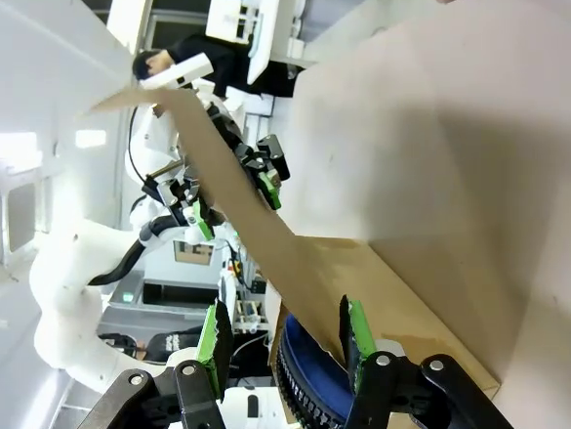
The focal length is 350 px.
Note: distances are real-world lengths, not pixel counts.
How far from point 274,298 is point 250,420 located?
291mm

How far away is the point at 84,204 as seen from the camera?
12.513ft

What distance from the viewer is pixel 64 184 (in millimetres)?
3171

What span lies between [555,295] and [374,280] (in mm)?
166

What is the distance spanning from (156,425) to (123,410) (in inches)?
0.61

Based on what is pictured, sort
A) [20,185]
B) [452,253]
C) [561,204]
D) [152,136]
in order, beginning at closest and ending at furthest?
[561,204], [452,253], [152,136], [20,185]

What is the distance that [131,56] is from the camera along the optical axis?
4773 mm

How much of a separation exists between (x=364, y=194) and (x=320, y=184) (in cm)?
16.9

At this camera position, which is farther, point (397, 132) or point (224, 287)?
point (224, 287)

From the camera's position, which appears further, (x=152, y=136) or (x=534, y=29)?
(x=152, y=136)

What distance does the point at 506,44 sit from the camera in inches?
7.86

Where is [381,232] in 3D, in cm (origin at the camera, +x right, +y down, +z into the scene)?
(10.3, 1.9, 37.5)

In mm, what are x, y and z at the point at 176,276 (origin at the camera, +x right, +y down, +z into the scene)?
(-1788, 1008, 5604)

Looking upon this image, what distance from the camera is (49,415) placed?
2626 mm

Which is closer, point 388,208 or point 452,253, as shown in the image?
point 452,253

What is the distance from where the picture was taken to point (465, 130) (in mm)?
251

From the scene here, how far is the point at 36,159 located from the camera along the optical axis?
249.4 centimetres

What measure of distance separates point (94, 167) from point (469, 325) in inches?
182.43

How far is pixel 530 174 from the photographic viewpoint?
0.185 m

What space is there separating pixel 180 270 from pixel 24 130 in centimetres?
371.0

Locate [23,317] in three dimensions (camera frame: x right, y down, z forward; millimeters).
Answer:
(-2210, 868, 2352)

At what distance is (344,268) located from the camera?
31.8 centimetres

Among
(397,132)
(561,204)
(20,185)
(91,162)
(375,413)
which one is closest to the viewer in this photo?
(375,413)
